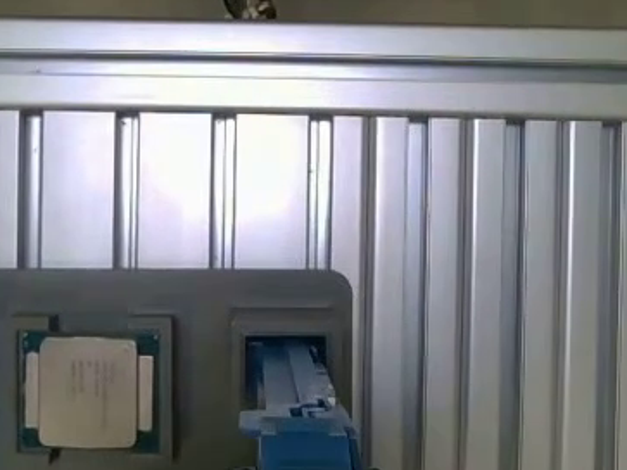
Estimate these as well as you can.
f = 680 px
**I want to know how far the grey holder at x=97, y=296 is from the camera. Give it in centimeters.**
That's 26.4 cm.

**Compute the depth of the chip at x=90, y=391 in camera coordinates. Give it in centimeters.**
25.2 cm from the camera.

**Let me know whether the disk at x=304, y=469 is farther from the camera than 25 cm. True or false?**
false

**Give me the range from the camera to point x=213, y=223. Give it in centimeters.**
Roughly 27.4 cm from the viewpoint.

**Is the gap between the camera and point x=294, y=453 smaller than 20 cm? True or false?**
true

